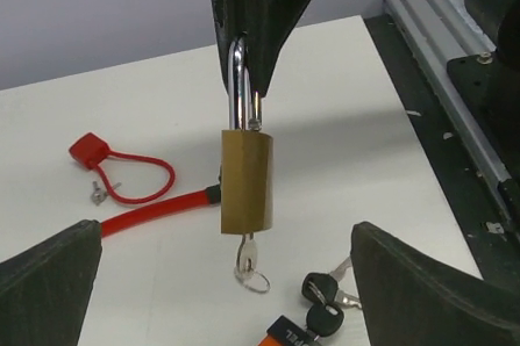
Input: I want to know the distance between the gripper fingertips and the small key @ x=323, y=321.
Output: about 0.172 metres
Input: I want to know the distance between the gripper fingertips and the brass padlock @ x=247, y=149.
Output: about 0.033 metres
